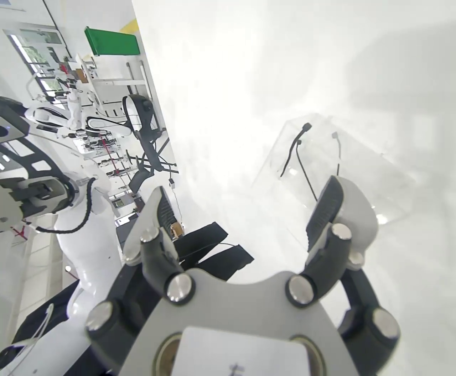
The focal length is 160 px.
Operator: Starting from the green bin located at [103, 42], which way in the image do you go to reach the white label located at [206, 351]: up or down?
1) up 2) down
Robot: 2)
Operator: Estimate the width of the green bin located at [103, 42]: is it below 100 mm?
1) Yes 2) No
Robot: 2)
Operator: Which way, left or right, should the white label located at [206, 351] be dragged across the image to reach the green bin located at [103, 42]?
1) right 2) left
Robot: 2)
Operator: Along the camera's depth axis, is the green bin located at [103, 42] closer or farther than the white label located at [206, 351]?
1) closer 2) farther
Robot: 2)
